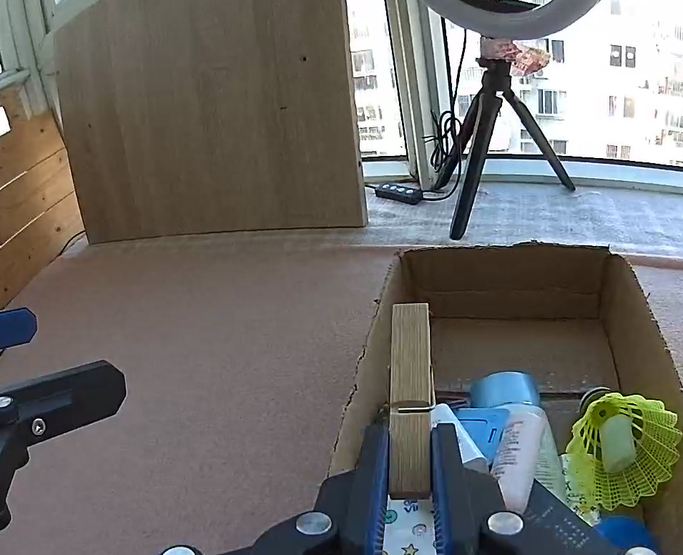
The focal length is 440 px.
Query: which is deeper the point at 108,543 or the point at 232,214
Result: the point at 232,214
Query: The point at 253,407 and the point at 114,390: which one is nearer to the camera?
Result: the point at 114,390
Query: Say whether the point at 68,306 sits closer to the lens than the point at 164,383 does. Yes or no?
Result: no
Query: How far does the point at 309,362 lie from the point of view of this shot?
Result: approximately 0.344 m
